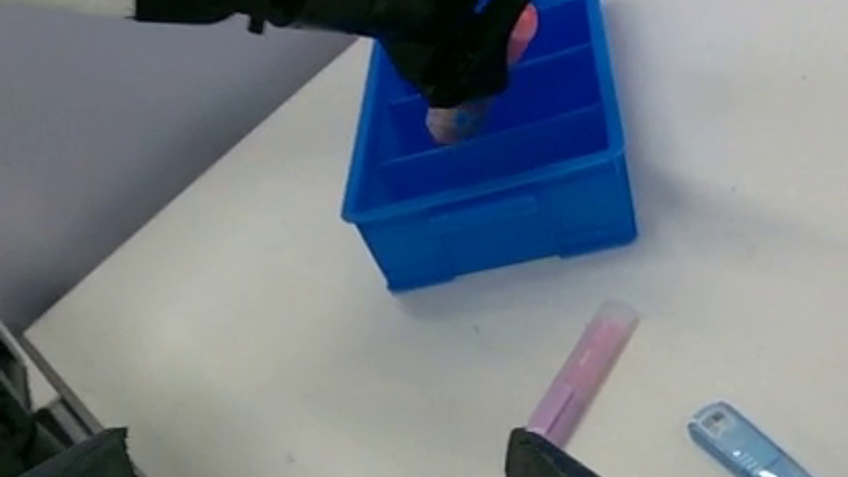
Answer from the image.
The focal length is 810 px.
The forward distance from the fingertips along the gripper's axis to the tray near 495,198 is thirty-five centimetres.
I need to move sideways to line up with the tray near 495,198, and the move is ten centimetres right.
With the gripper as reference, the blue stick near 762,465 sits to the right.
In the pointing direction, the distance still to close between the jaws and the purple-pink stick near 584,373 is twenty-three centimetres.
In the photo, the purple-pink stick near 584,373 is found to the right of the gripper.
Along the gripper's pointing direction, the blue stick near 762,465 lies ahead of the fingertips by fourteen centimetres.
